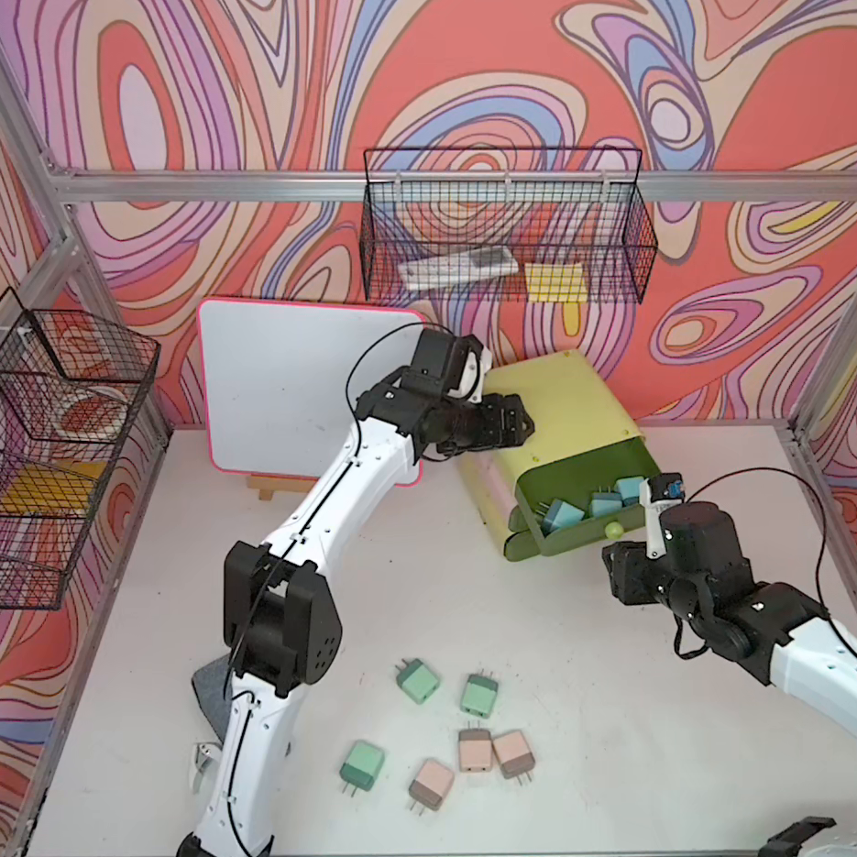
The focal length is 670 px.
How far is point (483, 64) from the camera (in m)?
0.827
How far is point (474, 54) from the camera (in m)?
0.819
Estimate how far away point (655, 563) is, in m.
0.732
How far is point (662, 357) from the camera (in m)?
1.161
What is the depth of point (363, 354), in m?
0.803
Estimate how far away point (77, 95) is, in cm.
83.3
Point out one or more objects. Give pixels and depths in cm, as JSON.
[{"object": "pink framed whiteboard", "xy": [281, 384], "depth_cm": 104.1}, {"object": "yellow sponge in back basket", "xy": [566, 280], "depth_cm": 92.8}, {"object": "grey remote in back basket", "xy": [458, 267], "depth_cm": 90.5}, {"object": "yellow item in left basket", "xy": [33, 488], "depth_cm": 72.7}]
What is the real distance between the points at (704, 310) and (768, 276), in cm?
10.2
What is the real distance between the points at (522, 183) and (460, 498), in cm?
49.0
